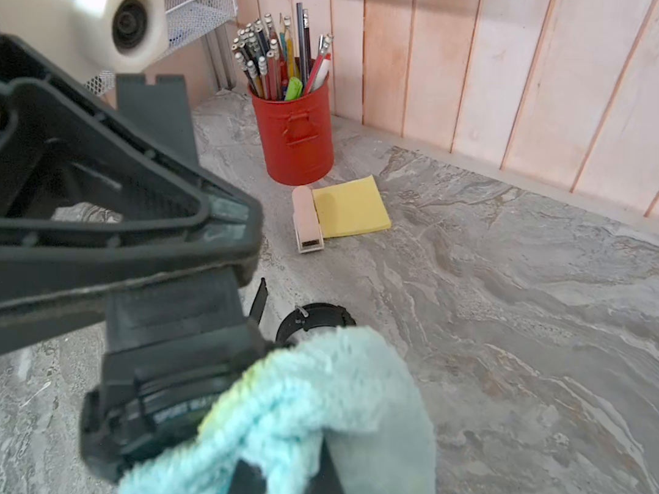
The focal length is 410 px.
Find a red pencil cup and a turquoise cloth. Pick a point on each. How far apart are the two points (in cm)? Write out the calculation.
Red pencil cup: pixel (292, 121), depth ~ 46.8 cm
Turquoise cloth: pixel (295, 396), depth ~ 7.6 cm
Gap across the image ~ 12.9 cm
Depth gap = 46.8 - 7.6 = 39.2 cm
Straight-line distance = sqrt(gap across the image**2 + depth gap**2) = sqrt(12.9**2 + 39.2**2) = 41.3 cm
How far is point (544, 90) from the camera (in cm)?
43.9
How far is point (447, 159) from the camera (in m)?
0.525
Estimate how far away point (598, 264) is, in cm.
38.2
